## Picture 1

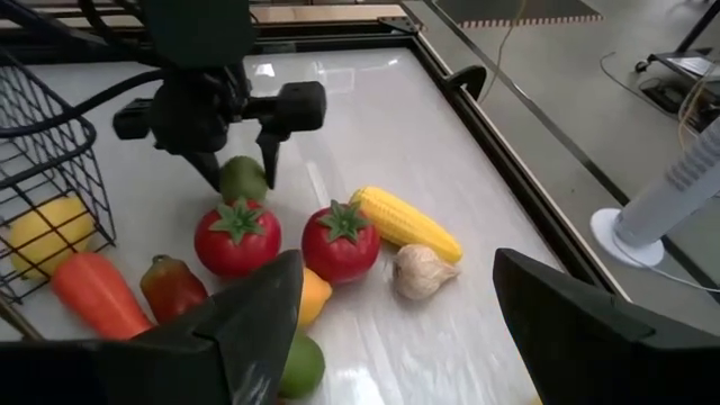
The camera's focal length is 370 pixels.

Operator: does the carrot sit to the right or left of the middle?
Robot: left
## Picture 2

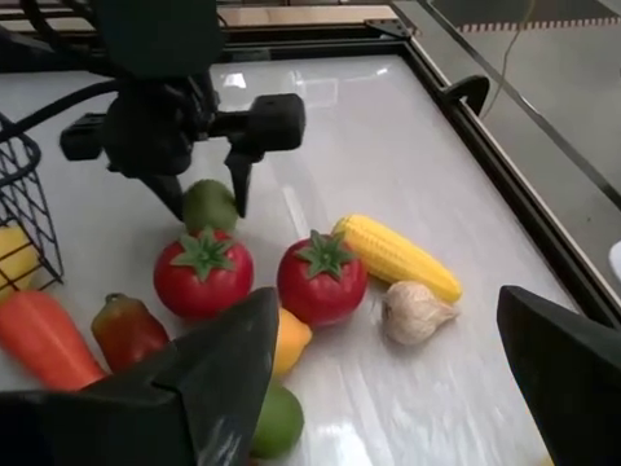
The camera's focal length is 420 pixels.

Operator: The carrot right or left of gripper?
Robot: left
